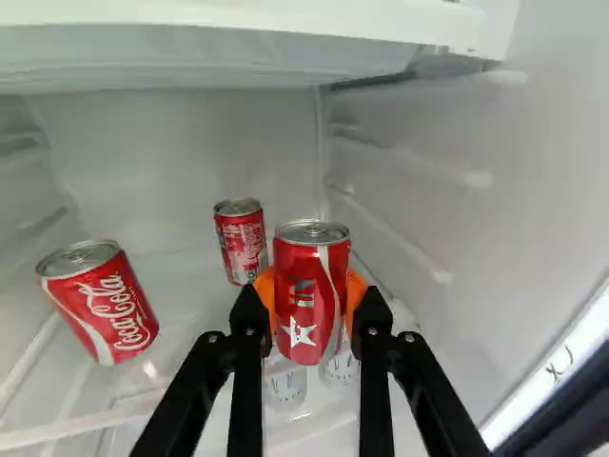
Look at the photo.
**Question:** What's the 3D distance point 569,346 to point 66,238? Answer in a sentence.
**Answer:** Point 569,346 and point 66,238 sit about 50.5 cm from each other.

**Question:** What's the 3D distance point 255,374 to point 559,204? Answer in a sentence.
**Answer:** Point 255,374 and point 559,204 sit about 18.1 cm from each other.

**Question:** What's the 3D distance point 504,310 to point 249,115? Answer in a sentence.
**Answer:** Point 504,310 and point 249,115 sit about 37.6 cm from each other.

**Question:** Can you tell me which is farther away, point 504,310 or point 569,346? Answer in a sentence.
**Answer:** Measured from the camera, the farther of point 504,310 and point 569,346 is point 504,310.

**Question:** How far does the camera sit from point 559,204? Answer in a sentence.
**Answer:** The range from the camera to point 559,204 is 12.0 cm.

